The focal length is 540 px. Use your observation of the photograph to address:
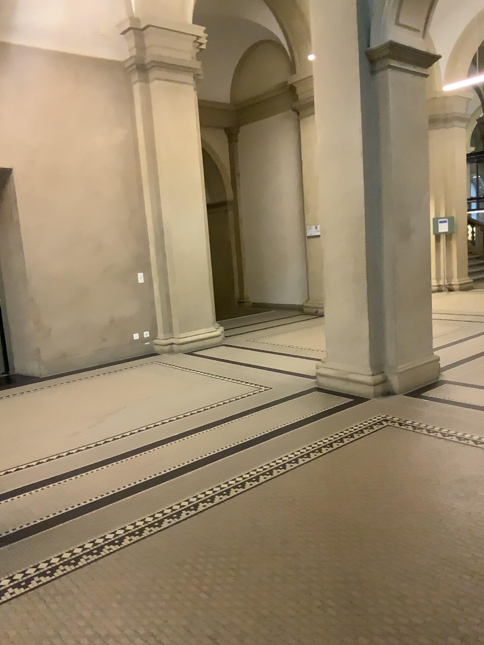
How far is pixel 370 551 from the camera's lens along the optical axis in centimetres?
262

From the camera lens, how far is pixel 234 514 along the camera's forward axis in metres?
3.10

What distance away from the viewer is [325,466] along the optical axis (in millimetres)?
3656

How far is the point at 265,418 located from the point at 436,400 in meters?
1.52

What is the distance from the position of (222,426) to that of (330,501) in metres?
1.67

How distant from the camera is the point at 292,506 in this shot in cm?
314

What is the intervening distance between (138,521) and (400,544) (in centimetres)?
145

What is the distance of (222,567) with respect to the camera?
259cm

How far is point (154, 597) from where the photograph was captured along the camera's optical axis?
7.87ft

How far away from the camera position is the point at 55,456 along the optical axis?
4188 millimetres

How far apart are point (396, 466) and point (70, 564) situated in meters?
2.09

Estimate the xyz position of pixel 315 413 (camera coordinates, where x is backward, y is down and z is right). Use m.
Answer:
(-4.75, 0.87, 0.66)

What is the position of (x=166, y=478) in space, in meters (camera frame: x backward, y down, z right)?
(-3.66, 1.12, -0.51)

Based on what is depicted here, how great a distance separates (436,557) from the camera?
2.55 m

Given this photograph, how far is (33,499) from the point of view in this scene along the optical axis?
3463 millimetres

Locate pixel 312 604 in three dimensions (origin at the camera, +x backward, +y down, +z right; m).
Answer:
(-2.28, 1.23, 0.31)
